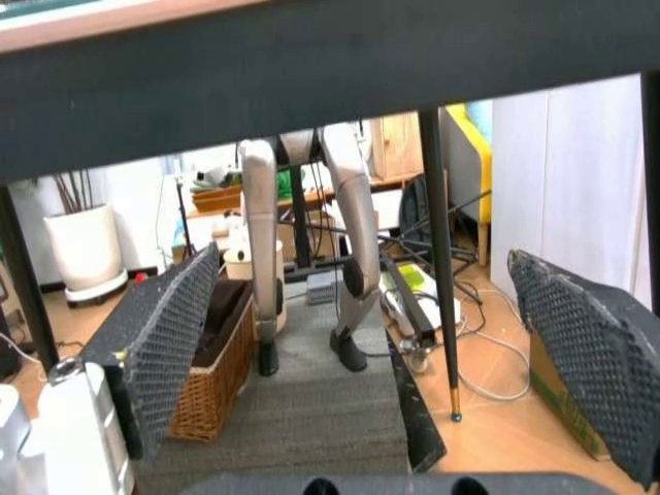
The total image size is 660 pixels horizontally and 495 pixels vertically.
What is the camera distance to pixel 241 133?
15.7 centimetres

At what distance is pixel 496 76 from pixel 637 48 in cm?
5.8

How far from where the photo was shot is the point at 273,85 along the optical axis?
14.6 centimetres

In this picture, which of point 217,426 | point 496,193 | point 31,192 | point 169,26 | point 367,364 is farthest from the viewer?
point 31,192

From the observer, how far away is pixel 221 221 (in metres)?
2.244

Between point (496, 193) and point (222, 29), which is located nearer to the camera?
point (222, 29)

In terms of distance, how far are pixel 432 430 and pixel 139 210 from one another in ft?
8.159

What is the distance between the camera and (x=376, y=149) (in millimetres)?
2334

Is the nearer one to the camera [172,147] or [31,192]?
[172,147]

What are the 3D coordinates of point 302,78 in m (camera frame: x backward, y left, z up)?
(-0.145, 0.012, 0.056)

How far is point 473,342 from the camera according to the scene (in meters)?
1.427

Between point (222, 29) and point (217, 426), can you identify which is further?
point (217, 426)

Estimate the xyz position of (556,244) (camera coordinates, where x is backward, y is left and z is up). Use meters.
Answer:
(-1.282, -0.881, 0.009)

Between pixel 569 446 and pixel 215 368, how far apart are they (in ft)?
3.403

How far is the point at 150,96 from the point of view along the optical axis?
0.482 ft

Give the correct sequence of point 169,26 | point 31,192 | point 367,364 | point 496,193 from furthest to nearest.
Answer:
point 31,192 → point 496,193 → point 367,364 → point 169,26

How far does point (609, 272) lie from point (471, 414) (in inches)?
21.70

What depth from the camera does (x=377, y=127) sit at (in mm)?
2240

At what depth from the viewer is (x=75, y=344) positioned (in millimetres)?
1865

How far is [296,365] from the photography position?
49.14 inches

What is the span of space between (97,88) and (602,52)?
0.721 feet

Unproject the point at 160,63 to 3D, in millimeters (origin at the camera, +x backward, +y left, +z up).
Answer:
(-141, 72, 59)

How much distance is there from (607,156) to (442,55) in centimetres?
120.0
